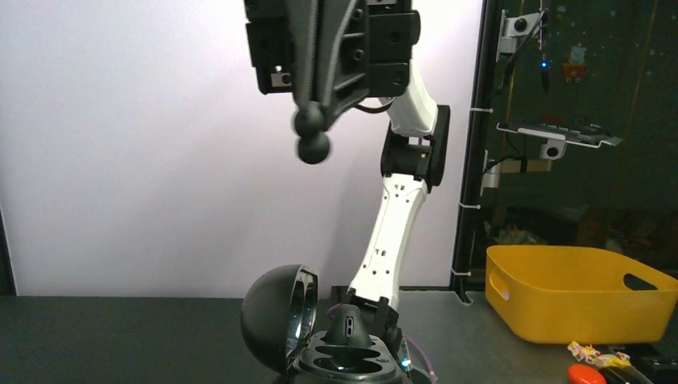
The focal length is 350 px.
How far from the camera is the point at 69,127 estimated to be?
0.690 m

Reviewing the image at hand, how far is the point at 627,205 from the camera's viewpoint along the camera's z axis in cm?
254.7

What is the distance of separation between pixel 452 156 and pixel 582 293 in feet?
1.137

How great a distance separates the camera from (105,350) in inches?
22.62

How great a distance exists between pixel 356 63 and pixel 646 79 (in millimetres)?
3056

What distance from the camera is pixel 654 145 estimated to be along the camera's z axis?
244.6 cm

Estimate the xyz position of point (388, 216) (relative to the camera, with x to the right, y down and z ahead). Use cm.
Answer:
(6.7, 3.1, 49.6)

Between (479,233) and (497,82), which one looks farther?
(479,233)

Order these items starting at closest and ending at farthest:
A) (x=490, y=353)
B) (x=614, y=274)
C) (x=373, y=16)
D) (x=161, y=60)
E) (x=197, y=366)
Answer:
(x=373, y=16)
(x=197, y=366)
(x=490, y=353)
(x=161, y=60)
(x=614, y=274)

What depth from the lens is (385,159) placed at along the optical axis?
1.764ft

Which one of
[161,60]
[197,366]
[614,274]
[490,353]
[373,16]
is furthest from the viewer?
[614,274]

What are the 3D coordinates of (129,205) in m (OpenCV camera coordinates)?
(-0.449, 0.022, 0.731)

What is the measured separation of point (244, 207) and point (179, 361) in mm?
312

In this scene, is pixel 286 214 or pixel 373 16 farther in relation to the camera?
pixel 286 214

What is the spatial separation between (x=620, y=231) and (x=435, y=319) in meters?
2.701

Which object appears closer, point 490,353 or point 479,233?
point 490,353

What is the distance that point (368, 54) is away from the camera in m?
0.196

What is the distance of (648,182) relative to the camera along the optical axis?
98.79 inches

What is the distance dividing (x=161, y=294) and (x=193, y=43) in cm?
54.3

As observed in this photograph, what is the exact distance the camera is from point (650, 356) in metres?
0.599

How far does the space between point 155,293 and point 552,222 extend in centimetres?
267.4

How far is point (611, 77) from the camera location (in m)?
2.323

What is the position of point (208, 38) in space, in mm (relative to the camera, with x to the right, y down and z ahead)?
(-258, -301, 668)
